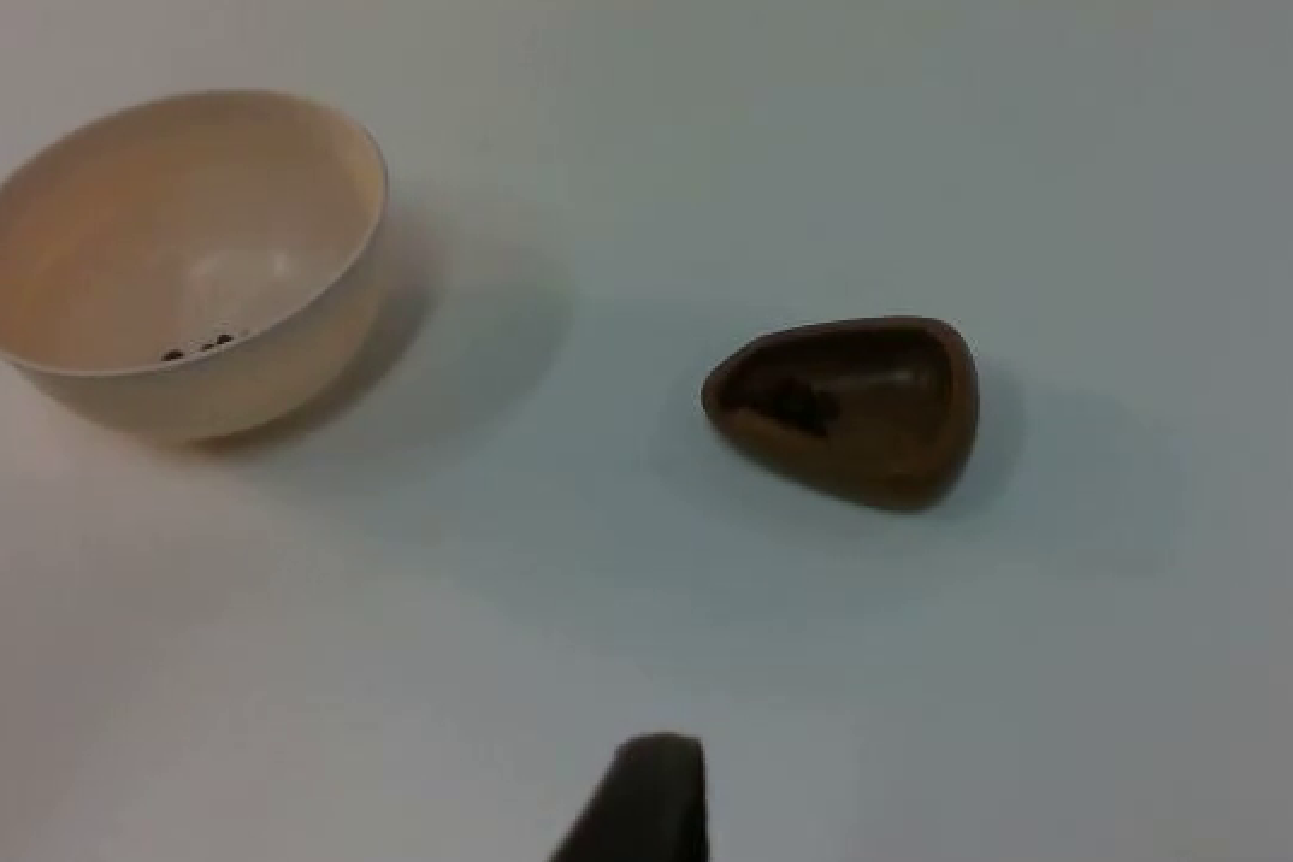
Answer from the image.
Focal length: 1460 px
Does a 0.04 meters opening suffice to grasp the cup across its width?

no

The cup — depth?

0.508 meters

What is the distance between the camera and the bowl?

0.563 meters

